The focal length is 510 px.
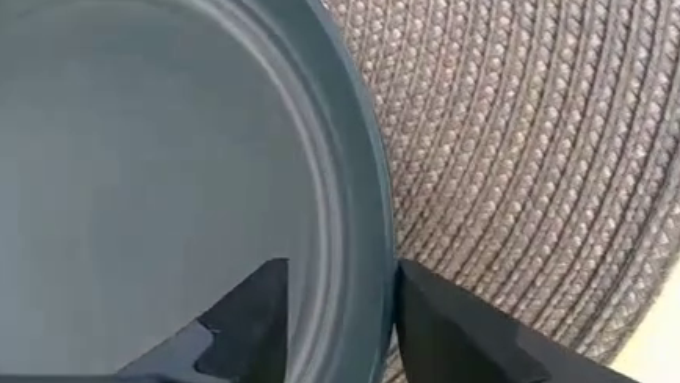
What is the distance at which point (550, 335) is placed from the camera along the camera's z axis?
0.436 ft

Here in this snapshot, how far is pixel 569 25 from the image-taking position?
0.436ft

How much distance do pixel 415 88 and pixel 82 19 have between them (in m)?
0.102

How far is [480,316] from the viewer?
0.078 metres

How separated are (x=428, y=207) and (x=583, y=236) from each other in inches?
1.51

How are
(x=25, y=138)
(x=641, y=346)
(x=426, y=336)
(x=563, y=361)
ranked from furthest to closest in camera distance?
(x=25, y=138) → (x=641, y=346) → (x=426, y=336) → (x=563, y=361)

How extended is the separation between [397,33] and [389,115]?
2.3cm

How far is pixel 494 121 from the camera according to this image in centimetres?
13.6

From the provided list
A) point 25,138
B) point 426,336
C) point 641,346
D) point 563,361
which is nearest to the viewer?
point 563,361

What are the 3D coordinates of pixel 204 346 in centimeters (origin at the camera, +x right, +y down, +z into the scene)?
(-1.8, 2.0, 6.4)

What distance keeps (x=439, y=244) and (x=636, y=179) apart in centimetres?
5.0

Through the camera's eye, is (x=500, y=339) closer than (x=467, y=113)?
Yes

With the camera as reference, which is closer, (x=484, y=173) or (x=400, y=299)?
(x=400, y=299)

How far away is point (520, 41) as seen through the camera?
0.444 feet

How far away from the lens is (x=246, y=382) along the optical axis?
0.060 meters

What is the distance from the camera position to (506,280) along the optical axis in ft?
0.444

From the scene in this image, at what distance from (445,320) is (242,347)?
0.105 ft

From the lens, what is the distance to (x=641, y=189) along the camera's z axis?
12.9cm

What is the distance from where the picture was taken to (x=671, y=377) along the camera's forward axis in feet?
0.414

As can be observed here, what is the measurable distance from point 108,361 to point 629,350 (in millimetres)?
146

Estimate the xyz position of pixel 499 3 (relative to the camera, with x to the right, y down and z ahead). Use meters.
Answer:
(0.041, -0.049, 0.136)

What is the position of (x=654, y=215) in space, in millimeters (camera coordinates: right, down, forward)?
(75, 6, 128)

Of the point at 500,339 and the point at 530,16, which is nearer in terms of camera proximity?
the point at 500,339
